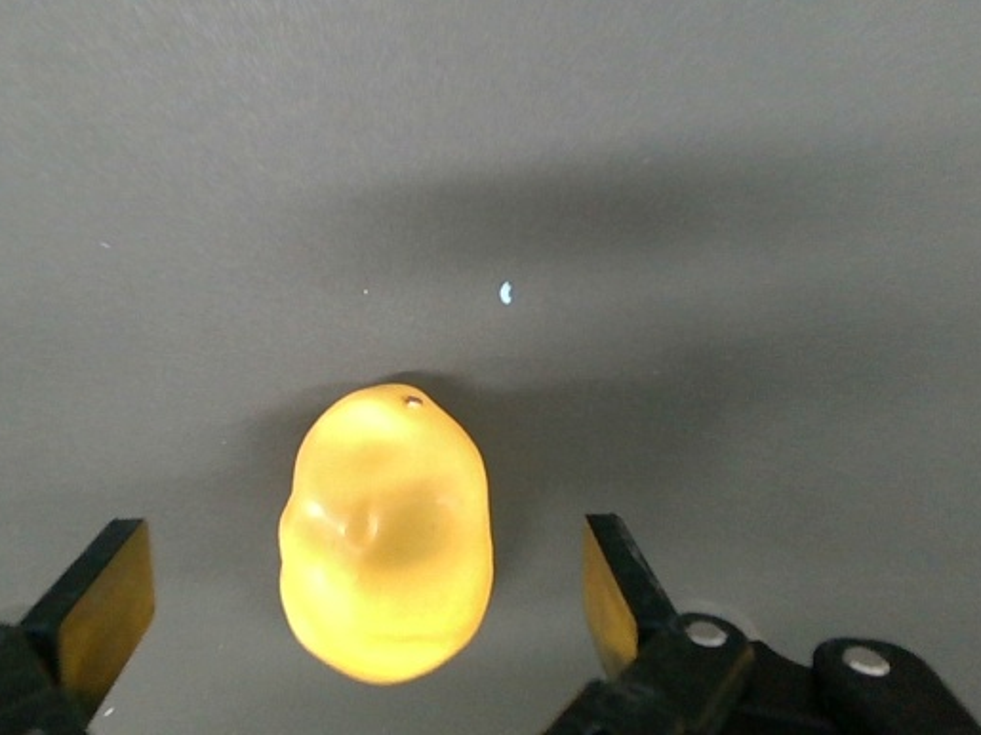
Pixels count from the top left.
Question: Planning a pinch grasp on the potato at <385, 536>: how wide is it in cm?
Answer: about 5.9 centimeters

